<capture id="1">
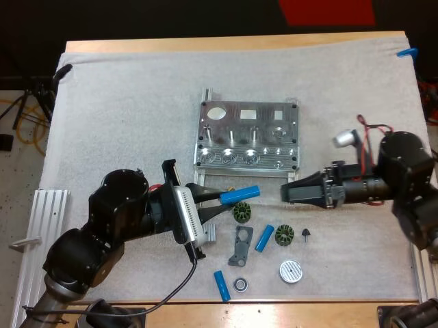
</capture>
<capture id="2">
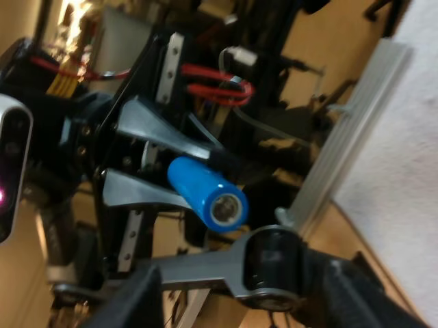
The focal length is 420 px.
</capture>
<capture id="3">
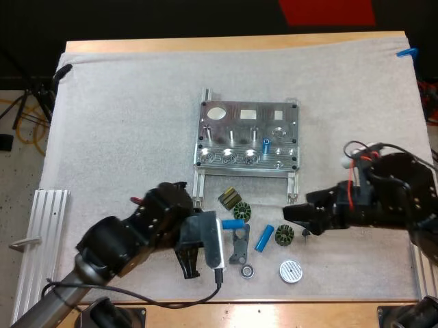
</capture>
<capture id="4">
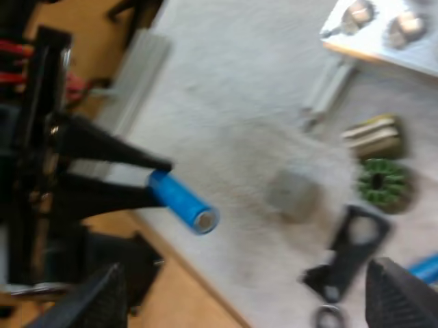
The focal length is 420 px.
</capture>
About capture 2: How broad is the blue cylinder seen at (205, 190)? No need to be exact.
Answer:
2 centimeters
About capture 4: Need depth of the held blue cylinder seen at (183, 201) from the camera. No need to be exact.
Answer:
24 centimeters
